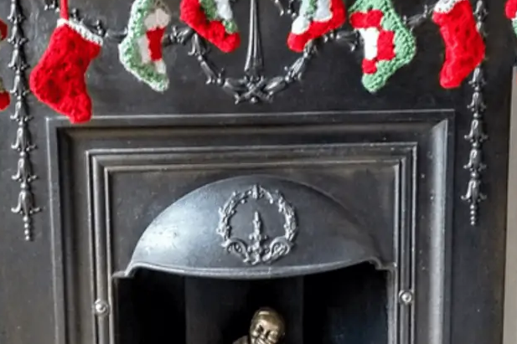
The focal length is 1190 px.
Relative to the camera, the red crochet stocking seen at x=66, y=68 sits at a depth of 153.1 cm.
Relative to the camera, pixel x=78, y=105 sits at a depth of 154.3 cm.
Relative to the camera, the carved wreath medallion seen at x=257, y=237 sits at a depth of 176.5 cm.
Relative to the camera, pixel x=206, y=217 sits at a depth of 176.7 cm.
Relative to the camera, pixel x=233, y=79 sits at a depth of 174.7 cm.
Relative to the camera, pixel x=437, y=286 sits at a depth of 184.6 cm.
